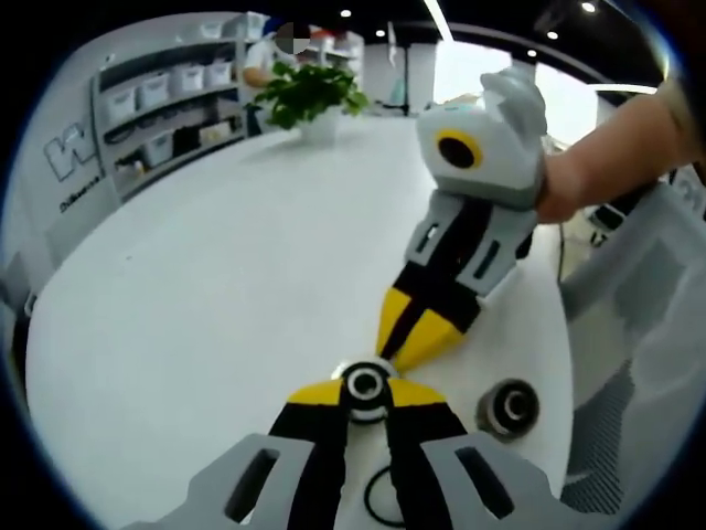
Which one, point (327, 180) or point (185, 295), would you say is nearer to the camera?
point (185, 295)

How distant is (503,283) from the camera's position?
20.3 cm

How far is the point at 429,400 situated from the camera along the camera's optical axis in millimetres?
82

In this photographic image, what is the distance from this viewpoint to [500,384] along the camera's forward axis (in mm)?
114

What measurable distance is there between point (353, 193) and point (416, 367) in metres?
0.279

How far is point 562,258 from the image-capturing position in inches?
8.52

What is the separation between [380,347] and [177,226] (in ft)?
1.278

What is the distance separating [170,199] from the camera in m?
0.428

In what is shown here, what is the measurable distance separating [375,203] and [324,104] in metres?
0.468

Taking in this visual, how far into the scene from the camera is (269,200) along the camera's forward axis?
13.68 inches

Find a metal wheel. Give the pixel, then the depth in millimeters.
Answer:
[366, 383], 126 millimeters

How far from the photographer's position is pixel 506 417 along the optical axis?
9.7cm

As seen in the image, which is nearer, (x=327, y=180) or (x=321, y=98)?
(x=327, y=180)

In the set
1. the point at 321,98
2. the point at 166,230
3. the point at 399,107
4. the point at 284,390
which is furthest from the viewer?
the point at 399,107

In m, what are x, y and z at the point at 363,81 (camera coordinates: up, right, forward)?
(3.863, 0.051, 3.642)

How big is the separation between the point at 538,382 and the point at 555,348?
4.3cm

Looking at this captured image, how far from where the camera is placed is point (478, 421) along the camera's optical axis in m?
0.110

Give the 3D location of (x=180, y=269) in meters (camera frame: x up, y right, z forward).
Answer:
(0.001, -0.221, 0.225)
